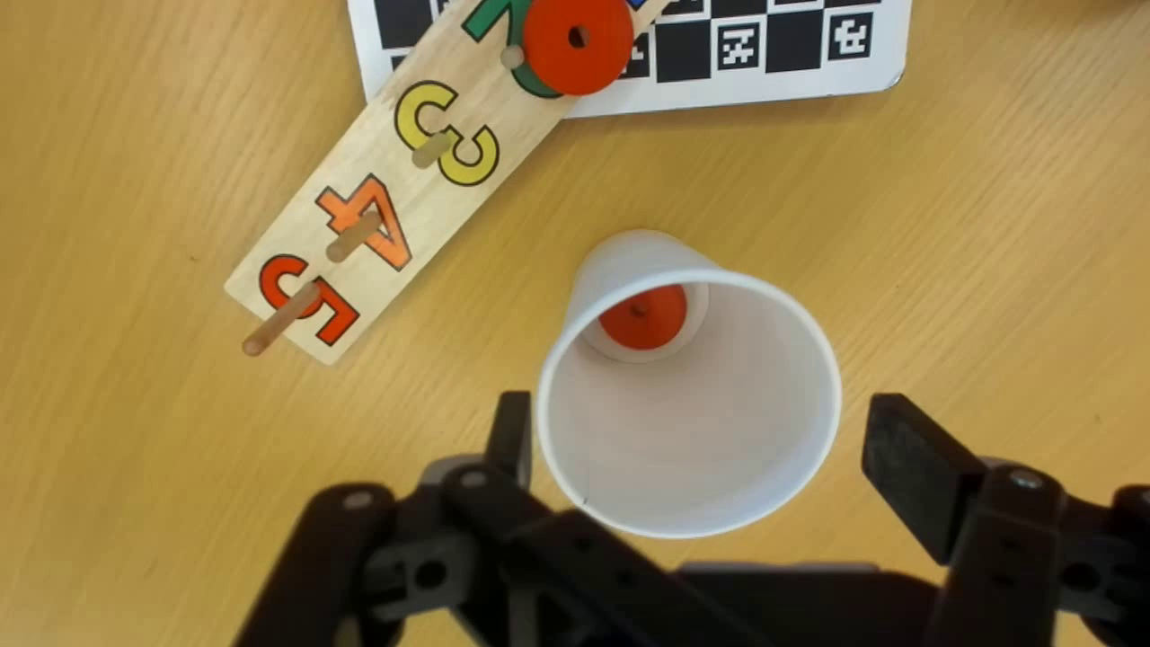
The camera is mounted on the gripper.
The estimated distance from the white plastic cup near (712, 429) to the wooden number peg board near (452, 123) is 146 mm.
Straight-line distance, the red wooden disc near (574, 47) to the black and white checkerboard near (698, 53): 49 mm.
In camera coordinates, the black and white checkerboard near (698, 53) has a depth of 240 mm.
